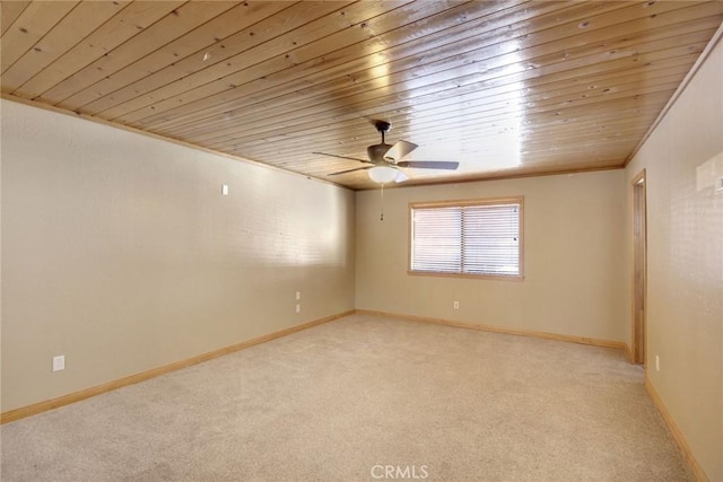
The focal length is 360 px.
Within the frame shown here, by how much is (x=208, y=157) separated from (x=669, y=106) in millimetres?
4225

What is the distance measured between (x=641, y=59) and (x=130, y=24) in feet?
8.91

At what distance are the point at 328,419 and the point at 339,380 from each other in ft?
2.44

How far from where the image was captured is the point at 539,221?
5.09 meters

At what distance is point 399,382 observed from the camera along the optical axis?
3.40 meters

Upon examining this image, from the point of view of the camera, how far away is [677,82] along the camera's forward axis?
7.49ft

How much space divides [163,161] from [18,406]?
232cm

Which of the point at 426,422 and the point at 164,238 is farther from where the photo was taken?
the point at 164,238

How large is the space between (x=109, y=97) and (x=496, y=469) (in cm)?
364

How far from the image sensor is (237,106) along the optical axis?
2.83 metres

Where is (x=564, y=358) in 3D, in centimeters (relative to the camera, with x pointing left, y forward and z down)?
(-232, 411, 135)

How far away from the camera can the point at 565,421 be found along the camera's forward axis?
266cm

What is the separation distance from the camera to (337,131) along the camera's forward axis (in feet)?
10.9

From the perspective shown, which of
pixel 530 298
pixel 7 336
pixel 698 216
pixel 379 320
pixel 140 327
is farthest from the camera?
pixel 379 320

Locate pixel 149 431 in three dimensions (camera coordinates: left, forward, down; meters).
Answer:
(1.46, 2.48, 1.32)

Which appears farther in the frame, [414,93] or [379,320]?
[379,320]

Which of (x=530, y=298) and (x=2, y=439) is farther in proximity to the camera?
(x=530, y=298)

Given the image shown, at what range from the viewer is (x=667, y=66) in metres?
2.08

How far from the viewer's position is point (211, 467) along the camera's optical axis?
210 centimetres

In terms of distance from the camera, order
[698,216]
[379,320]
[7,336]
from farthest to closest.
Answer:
[379,320] > [7,336] > [698,216]

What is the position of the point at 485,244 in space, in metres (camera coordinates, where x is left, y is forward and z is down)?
(-1.90, 5.52, 0.05)

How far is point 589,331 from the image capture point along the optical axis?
4.74 meters

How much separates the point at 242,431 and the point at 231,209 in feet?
8.53
